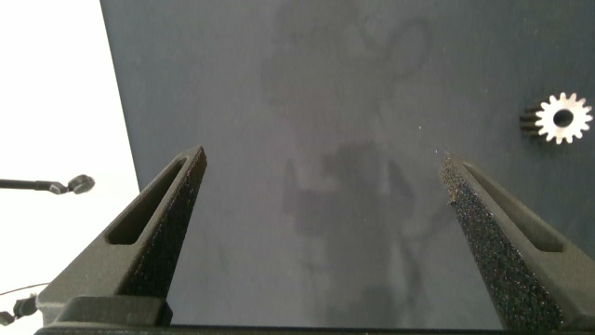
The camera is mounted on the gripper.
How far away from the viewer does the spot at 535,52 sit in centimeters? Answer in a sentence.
The range from the camera to the spot at 535,52 is 27.2 centimetres.

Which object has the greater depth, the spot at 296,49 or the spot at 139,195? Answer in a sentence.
Of the pair the spot at 296,49 and the spot at 139,195, the one farther out is the spot at 296,49.

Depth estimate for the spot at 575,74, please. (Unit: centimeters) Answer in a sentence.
The depth at the spot at 575,74 is 26.8 centimetres.

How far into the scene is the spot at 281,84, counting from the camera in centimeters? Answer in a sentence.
The estimated depth of the spot at 281,84 from the camera is 31.6 centimetres.

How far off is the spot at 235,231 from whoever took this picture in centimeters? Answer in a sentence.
The depth of the spot at 235,231 is 34.2 centimetres.

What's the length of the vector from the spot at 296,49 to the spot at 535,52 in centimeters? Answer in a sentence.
The distance from the spot at 296,49 to the spot at 535,52 is 22.2 centimetres.

